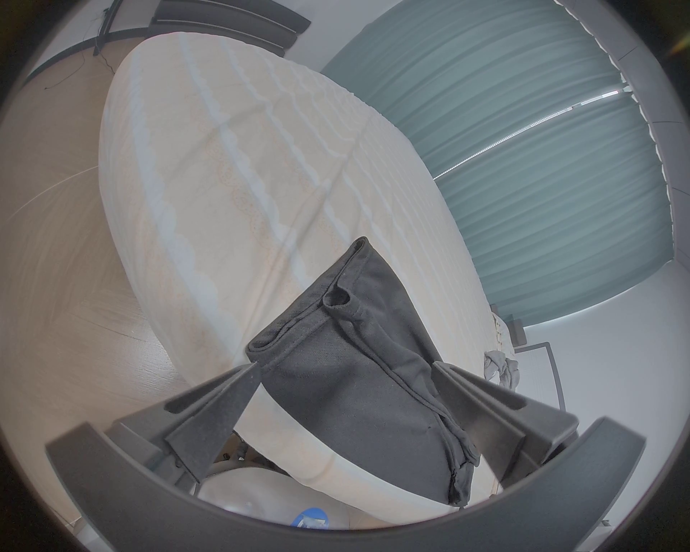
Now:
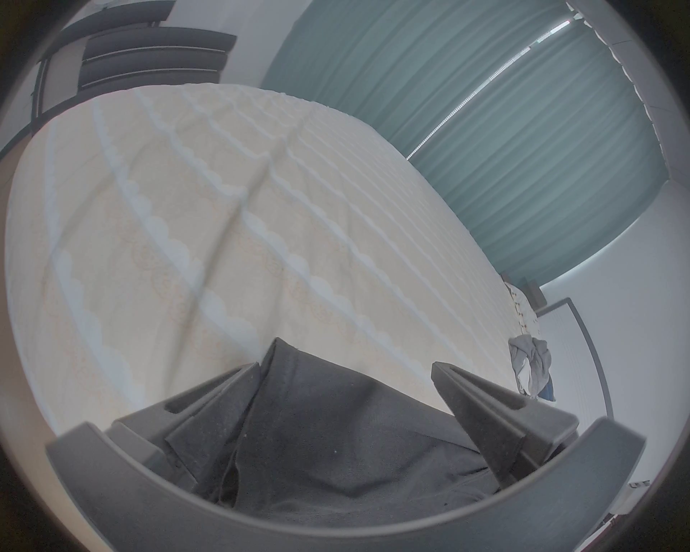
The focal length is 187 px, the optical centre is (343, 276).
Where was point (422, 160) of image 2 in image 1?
[445, 183]
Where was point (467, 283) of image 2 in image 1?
[459, 287]
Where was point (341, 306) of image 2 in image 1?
[384, 245]
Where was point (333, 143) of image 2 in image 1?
[384, 148]
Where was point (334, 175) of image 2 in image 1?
[384, 171]
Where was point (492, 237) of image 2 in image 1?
[490, 270]
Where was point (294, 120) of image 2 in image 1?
[361, 121]
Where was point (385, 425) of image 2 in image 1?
[402, 320]
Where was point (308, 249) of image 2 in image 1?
[371, 207]
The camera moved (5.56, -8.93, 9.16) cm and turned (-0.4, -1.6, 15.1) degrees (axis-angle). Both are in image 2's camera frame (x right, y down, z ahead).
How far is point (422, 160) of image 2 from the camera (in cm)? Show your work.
Same point in image 1: (445, 183)
Lens distortion: too large to triangulate
Estimated depth ≈ 118.5 cm
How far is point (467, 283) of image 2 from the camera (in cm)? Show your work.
Same point in image 1: (459, 287)
Lens distortion: too large to triangulate
Estimated depth ≈ 44.9 cm
